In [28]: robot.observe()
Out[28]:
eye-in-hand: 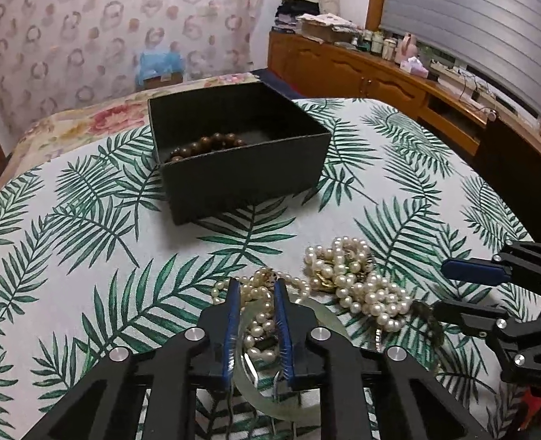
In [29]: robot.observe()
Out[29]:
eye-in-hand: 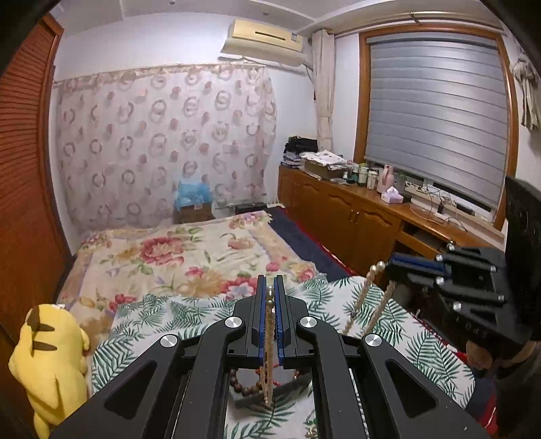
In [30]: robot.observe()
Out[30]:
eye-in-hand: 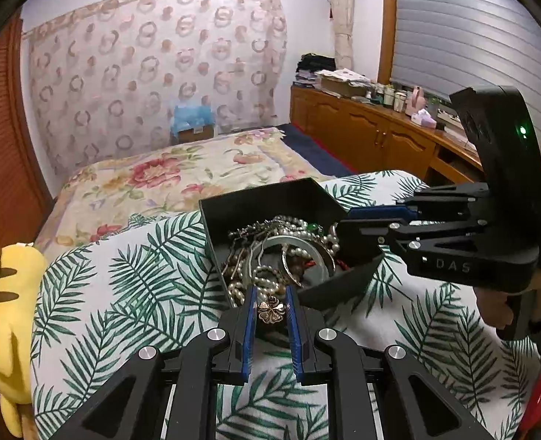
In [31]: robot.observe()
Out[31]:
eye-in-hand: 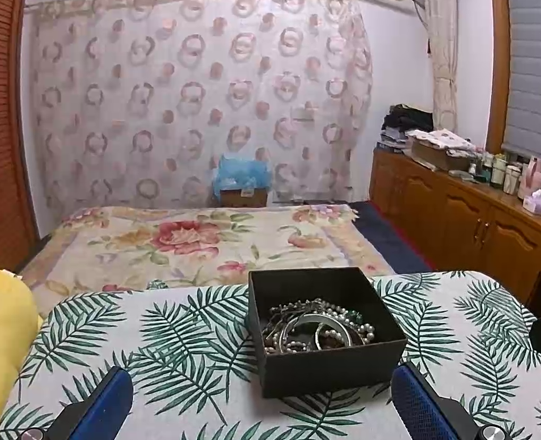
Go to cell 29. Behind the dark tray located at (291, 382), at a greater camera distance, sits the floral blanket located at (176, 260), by 77cm.
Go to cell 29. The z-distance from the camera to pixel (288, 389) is 25cm.
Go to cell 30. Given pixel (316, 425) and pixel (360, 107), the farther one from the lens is pixel (360, 107).
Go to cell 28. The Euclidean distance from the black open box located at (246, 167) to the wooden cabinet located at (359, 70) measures 152cm.
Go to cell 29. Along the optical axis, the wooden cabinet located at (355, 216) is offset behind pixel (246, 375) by 123cm.
